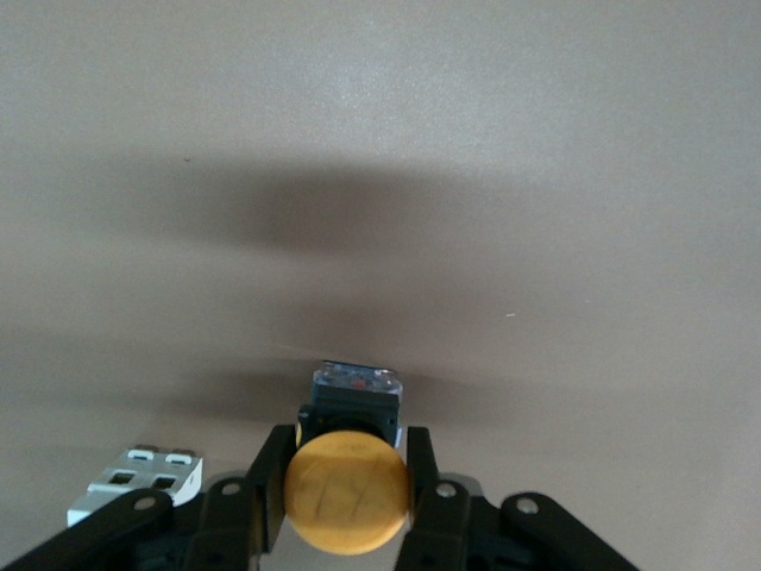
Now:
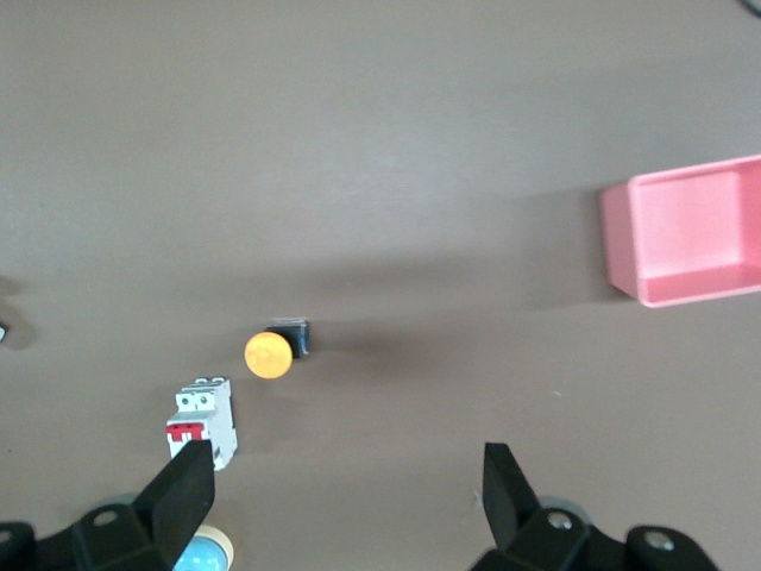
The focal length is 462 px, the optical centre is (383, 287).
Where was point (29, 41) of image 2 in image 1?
out of view
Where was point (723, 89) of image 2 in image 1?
out of view
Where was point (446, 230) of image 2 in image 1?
out of view
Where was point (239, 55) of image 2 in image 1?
out of view
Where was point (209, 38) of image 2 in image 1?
out of view
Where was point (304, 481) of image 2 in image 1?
out of view
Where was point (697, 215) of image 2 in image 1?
out of view
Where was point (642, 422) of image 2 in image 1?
out of view
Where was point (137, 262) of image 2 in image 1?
[16, 155]
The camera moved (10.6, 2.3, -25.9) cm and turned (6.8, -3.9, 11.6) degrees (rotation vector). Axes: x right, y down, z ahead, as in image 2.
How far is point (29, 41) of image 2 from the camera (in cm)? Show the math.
Match in image 1: out of view, so can't triangulate
Depth by eye ≈ 42.1 cm
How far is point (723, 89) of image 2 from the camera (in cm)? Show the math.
Match in image 1: out of view, so can't triangulate
Depth by eye ≈ 42.5 cm
